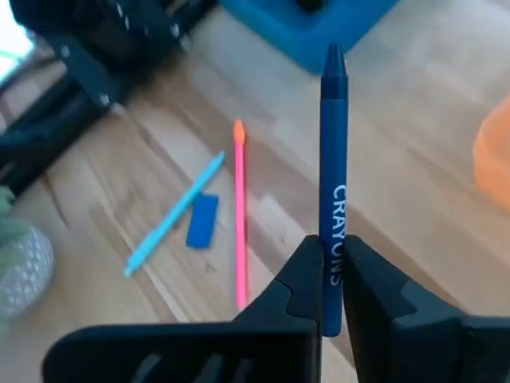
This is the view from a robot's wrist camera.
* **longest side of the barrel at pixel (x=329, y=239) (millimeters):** 85
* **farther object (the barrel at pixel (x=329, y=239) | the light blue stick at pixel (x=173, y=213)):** light blue stick
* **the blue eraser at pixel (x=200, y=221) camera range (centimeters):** 31.7
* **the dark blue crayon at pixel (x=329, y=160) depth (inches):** 3.7
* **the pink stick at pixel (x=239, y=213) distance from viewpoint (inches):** 12.2
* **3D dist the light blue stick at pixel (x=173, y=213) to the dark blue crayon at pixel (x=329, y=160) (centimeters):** 26.6
